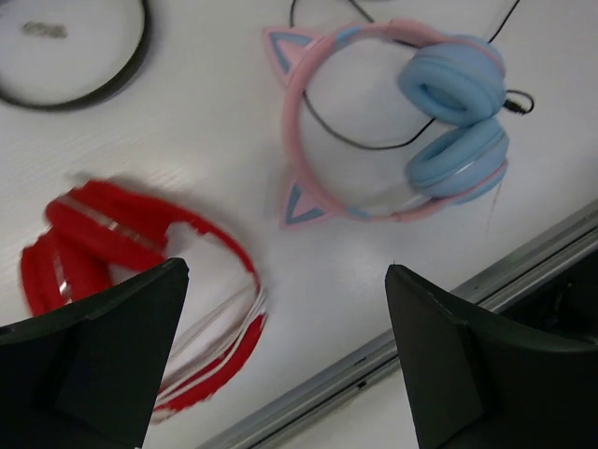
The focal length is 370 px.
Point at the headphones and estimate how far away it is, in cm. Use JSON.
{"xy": [453, 79], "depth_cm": 29.8}
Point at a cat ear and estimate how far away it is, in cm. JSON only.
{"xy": [287, 44], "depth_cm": 30.8}
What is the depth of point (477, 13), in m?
0.369
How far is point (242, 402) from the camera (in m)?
0.363
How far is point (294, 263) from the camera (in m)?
0.357
